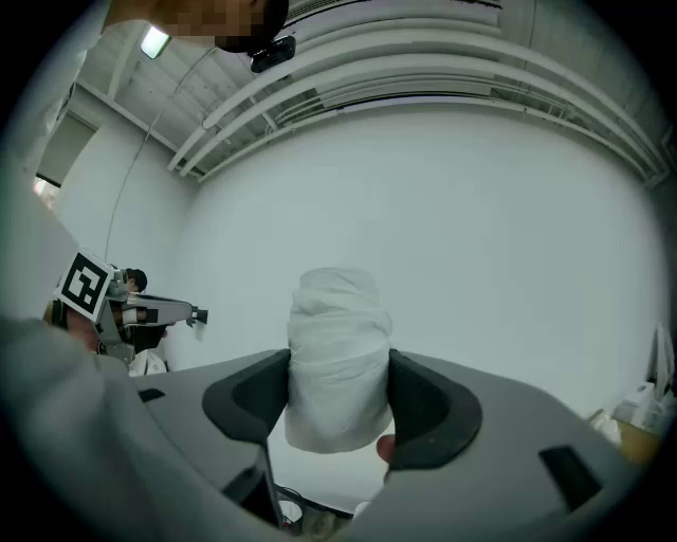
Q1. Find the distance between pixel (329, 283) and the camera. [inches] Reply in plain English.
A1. Roughly 4.1 in from the viewpoint.

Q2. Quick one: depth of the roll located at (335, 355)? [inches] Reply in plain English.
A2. That's 3.5 in.

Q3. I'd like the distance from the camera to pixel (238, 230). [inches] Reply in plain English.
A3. Approximately 37.3 in.

